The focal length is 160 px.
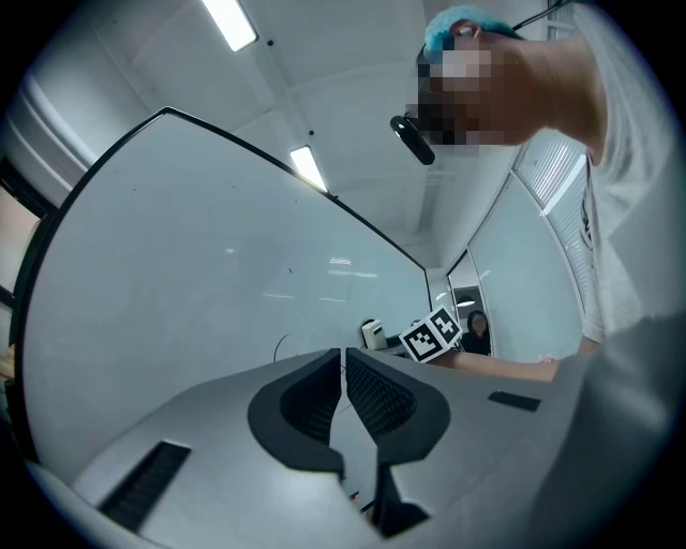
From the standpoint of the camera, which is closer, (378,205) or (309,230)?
(309,230)

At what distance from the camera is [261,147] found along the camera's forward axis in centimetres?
142.9

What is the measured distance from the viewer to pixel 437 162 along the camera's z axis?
1.78m

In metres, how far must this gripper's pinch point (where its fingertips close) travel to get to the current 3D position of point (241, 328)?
0.18

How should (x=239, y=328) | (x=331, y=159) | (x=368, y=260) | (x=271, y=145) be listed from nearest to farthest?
(x=239, y=328), (x=368, y=260), (x=271, y=145), (x=331, y=159)

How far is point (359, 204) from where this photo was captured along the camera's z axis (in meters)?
2.55

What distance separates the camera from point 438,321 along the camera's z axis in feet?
0.81

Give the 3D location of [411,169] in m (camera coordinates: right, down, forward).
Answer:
(0.942, -1.433, 1.920)

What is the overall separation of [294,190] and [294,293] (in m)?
0.25

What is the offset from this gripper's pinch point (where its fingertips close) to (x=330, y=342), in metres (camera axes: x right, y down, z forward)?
(-0.032, 0.081, 0.190)

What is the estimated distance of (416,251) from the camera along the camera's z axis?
295.8 centimetres

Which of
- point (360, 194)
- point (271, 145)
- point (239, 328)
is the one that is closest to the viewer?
point (239, 328)

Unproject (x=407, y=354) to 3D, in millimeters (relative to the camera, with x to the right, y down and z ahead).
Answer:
(122, 152, 274)

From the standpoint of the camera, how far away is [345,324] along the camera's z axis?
1.123 ft

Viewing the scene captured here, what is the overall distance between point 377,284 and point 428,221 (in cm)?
303.6

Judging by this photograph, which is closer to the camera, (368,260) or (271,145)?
(368,260)

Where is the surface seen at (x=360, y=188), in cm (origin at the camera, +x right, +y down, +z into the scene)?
(26.7, -127.9, 225.2)

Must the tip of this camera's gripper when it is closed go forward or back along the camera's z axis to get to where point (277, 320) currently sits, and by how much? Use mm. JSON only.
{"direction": "forward", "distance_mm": 133}

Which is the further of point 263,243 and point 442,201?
point 442,201

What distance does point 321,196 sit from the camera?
42.2 cm

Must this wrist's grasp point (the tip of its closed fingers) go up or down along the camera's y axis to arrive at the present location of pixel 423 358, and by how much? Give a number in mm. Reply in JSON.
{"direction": "down", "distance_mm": 92}

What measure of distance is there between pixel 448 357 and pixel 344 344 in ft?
0.66

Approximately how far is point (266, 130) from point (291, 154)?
530 mm

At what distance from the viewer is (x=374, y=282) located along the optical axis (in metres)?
0.47

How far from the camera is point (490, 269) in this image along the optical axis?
1317mm

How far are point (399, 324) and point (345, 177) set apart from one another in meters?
2.20

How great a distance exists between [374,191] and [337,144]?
0.91 m
